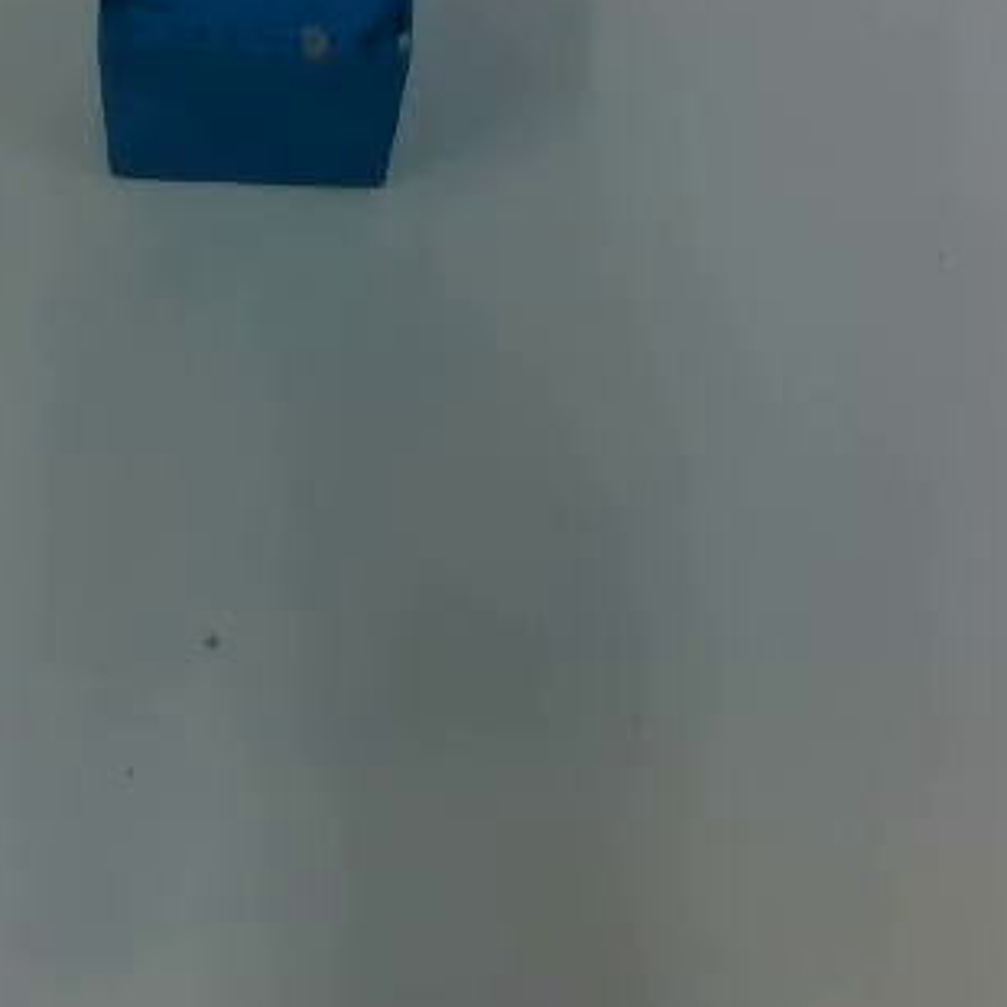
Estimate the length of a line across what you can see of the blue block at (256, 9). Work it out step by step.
True size ~ 4.9 cm
Opposite edges: (99, 9), (410, 9)
Size in pixels = 410 - 99 = 311 px
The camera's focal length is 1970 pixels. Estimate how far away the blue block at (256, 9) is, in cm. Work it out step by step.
Distance from the camera = focal length * true size / size in pixels = 1970 * 4.9 / 311 = 31.0 cm
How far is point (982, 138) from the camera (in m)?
0.37
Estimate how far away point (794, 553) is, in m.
0.35
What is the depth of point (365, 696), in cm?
34.5
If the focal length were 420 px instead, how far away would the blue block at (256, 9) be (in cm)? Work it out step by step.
Distance from the camera = focal length * true size / size in pixels = 420 * 4.9 / 311 = 6.6 cm
